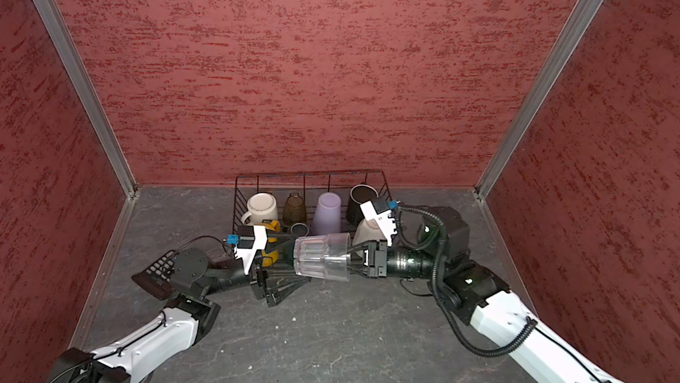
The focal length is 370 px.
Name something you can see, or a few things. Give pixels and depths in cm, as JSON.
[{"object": "olive green glass cup", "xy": [294, 208], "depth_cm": 105.4}, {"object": "white mug red inside", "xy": [261, 207], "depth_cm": 104.6}]
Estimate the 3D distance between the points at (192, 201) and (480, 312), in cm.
92.2
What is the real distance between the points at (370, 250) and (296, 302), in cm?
39.2
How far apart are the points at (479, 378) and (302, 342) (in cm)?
41.6
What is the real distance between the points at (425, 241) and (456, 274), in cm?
6.9
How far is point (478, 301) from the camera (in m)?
0.527
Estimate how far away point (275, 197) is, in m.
1.068
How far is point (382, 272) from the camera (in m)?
0.604
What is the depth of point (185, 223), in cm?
113.7
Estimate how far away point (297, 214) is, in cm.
107.5
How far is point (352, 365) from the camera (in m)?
0.870
